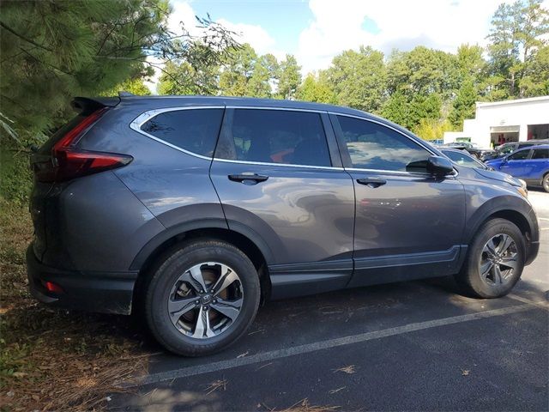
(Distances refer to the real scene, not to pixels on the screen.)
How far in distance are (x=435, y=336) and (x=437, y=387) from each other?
2.56 feet

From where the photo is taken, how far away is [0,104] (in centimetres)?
473

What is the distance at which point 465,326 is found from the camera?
3865mm

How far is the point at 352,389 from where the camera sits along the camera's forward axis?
9.52ft

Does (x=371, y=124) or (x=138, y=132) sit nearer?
(x=138, y=132)

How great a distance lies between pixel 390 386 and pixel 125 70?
4883 mm

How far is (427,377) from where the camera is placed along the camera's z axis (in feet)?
10.0

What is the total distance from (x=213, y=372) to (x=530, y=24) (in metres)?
73.0

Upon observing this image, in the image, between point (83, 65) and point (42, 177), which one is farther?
point (83, 65)

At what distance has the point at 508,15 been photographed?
206ft

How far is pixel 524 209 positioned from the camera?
4.52 metres

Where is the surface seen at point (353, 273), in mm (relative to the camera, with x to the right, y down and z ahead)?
(662, 562, 3762)

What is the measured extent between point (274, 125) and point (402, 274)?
1.74m

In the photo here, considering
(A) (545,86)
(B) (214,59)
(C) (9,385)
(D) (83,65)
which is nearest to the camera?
(C) (9,385)

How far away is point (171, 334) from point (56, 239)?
100 cm

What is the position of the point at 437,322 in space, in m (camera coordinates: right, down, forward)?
(1.43, 1.02, 3.95)

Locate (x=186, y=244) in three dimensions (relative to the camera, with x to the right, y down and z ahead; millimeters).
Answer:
(-622, 270, 3188)

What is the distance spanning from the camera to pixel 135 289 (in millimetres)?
3152

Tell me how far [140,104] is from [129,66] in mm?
3008

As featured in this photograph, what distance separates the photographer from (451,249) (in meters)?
4.20

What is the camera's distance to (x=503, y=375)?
3.08 metres

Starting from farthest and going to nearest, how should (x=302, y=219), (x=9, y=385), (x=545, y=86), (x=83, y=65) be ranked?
(x=545, y=86)
(x=83, y=65)
(x=302, y=219)
(x=9, y=385)

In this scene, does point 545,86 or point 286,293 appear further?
point 545,86
